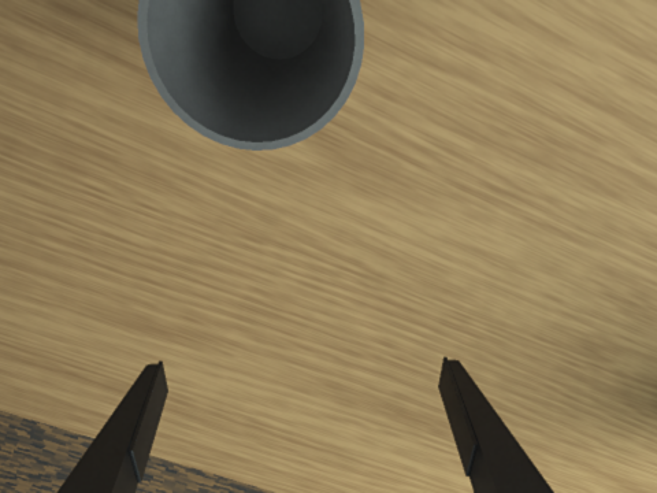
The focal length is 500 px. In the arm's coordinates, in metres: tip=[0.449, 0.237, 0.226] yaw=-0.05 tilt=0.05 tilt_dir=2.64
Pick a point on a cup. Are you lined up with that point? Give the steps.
Cup: at (252, 65)
Where the gripper would land: (316, 138)
Gap right in the picture ≈ -0.031 m
Gap up in the picture ≈ 0.044 m
Picture right, in the arm's axes = (cos(yaw), sin(yaw)) = (cos(-0.05), sin(-0.05)) = (0.999, -0.050)
Picture up, in the arm's axes = (-sin(yaw), cos(yaw)) = (0.050, 0.999)
Move = gap right · picture right + gap up · picture up = -0.031 · (0.999, -0.050) + 0.044 · (0.050, 0.999) = (-0.029, 0.046) m
New position = tip + move = (0.449, 0.237) + (-0.029, 0.046) = (0.420, 0.283) m
Distance to move = √((-0.029)² + 0.046²) = 0.054 m
Lined up (within 0.02 m)? 0.054 ≥ 0.02, so no
